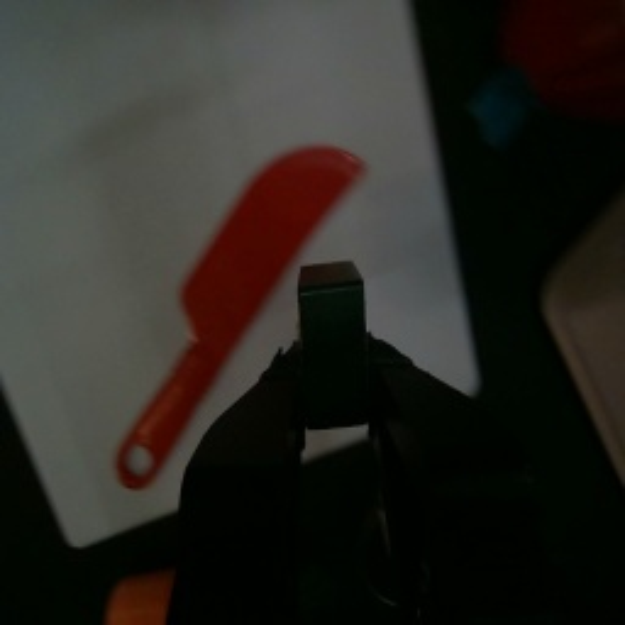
Query: Let me know the depth of the red knife near column 245, row 306. I need it in centimeters. Reply in plain English.
Result: The distance between the lens and the red knife near column 245, row 306 is 21.3 cm.
Query: Let me know the depth of the white board near column 172, row 172. I need it in centimeters. Reply in plain English.
Result: The distance between the lens and the white board near column 172, row 172 is 20.1 cm.
Query: Let me know the depth of the point at column 430, row 225. I need it in centimeters. Reply in plain English.
Result: The distance between the lens and the point at column 430, row 225 is 20.7 cm.
